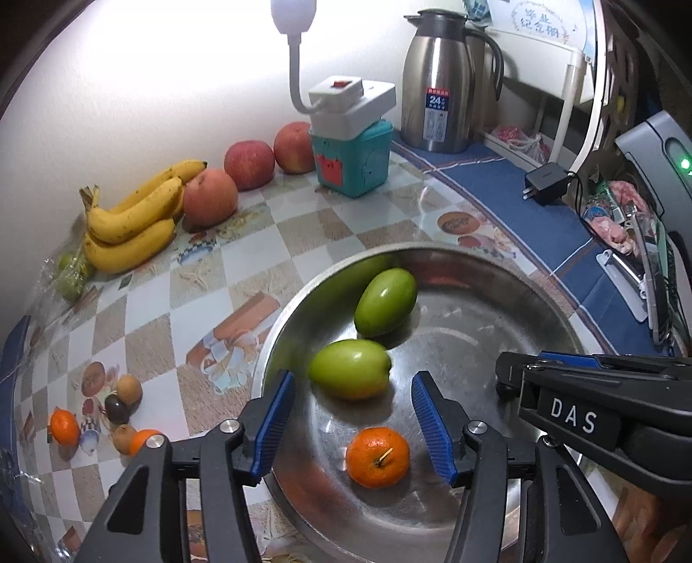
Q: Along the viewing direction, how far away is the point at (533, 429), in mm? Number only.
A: 146
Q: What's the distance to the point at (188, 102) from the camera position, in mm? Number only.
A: 253
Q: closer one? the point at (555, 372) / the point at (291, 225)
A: point at (555, 372)
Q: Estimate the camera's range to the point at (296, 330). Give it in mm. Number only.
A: 178
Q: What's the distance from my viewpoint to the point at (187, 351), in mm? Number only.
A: 196
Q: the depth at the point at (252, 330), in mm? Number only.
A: 206
